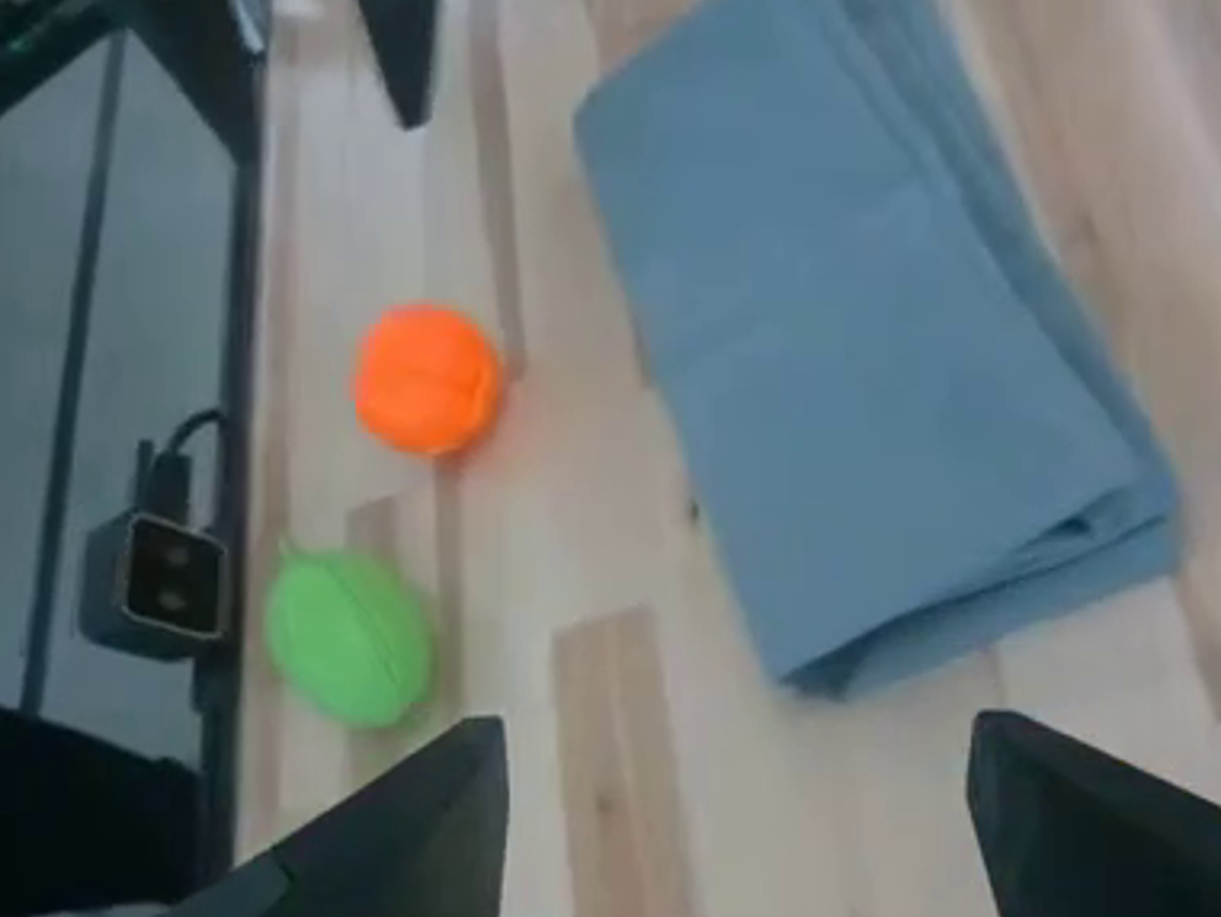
Toward the bright green toy at (350, 633) in the image: is the grey cloth at (918, 444) moved up or down?
=> down
Does the bright green toy at (350, 633) exceed the width that fits between gripper fingers opened to 24 mm? Reply YES or NO.
=> YES
Which horizontal direction in the frame leads the grey cloth at (918, 444) to the bright green toy at (350, 633)?
=> left
